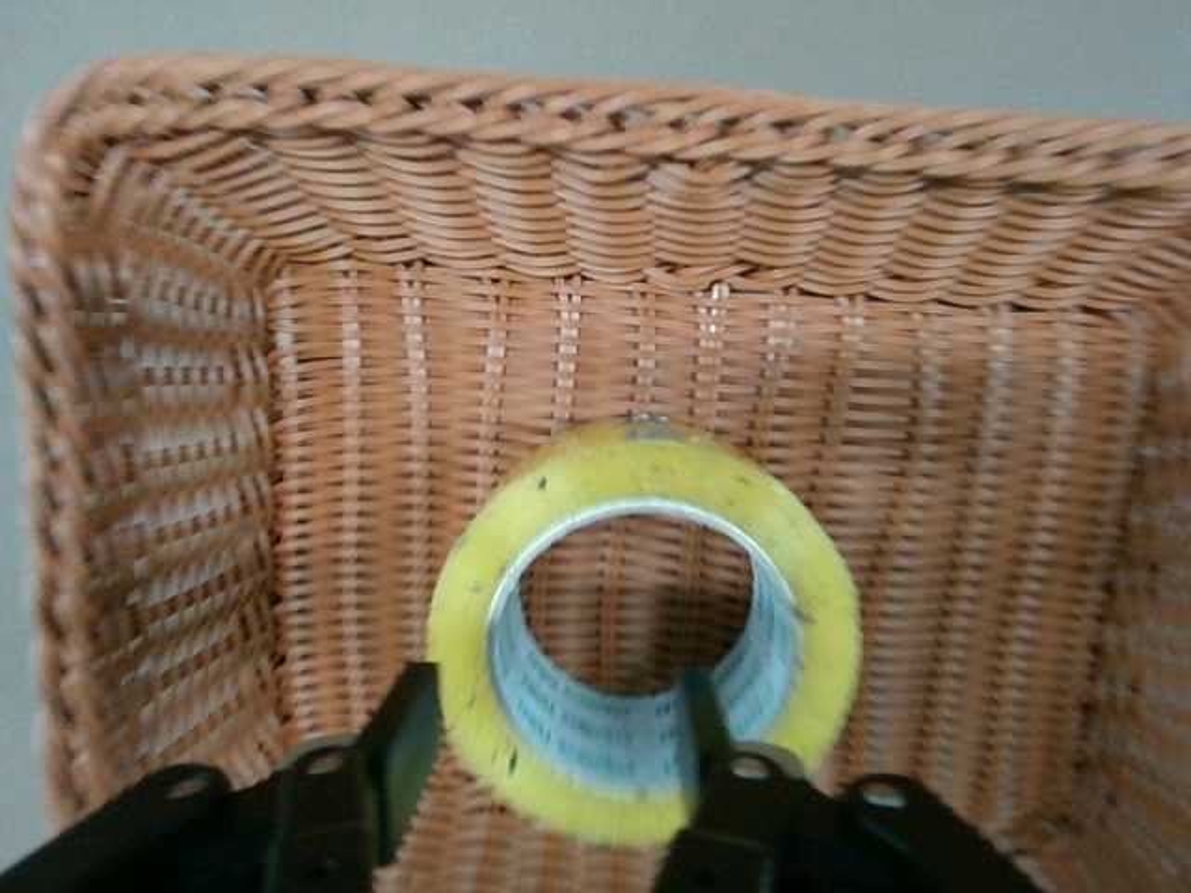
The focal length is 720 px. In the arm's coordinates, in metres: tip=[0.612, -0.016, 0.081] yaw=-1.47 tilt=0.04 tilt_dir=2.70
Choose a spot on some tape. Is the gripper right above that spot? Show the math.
Tape: pixel (644, 627)
Spot straight below the gripper: (575, 613)
Gap right in the picture ≈ 0.023 m
Gap up in the picture ≈ -0.005 m
Picture right, in the arm's axes = (cos(yaw), sin(yaw)) = (cos(-1.47), sin(-1.47)) = (0.101, -0.995)
Picture up, in the arm's axes = (-sin(yaw), cos(yaw)) = (0.995, 0.101)
Move = gap right × picture right + gap up × picture up = 0.023 × (0.101, -0.995) + (-0.005) × (0.995, 0.101) = (-0.003, -0.023) m
New position = tip + move = (0.612, -0.016) + (-0.003, -0.023) = (0.609, -0.039) m
Length of the move = √((-0.003)² + (-0.023)²) = 0.023 m
Lined up (within 0.02 m)? 0.023 ≥ 0.02, so no
